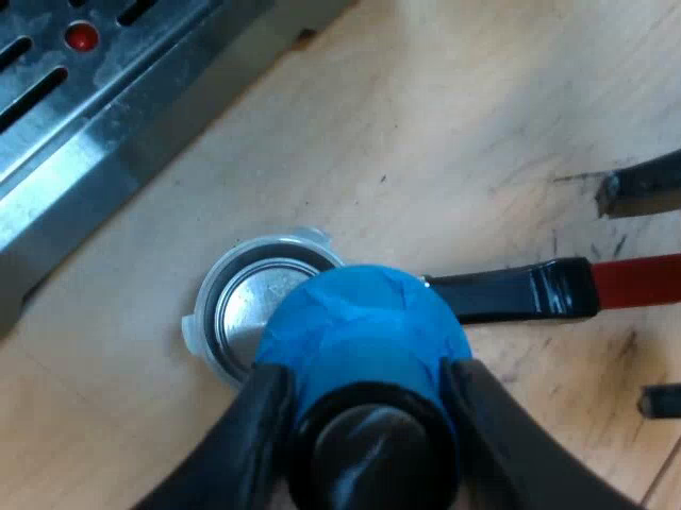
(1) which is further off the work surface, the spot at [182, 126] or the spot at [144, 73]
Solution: The spot at [144, 73]
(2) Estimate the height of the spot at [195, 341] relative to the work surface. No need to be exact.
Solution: 35 millimetres
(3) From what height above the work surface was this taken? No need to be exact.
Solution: 260 millimetres
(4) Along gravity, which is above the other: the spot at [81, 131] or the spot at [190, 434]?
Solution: The spot at [81, 131]
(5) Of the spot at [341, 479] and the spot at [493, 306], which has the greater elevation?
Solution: The spot at [341, 479]
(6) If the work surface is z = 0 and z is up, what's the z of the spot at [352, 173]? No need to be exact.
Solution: 0 millimetres
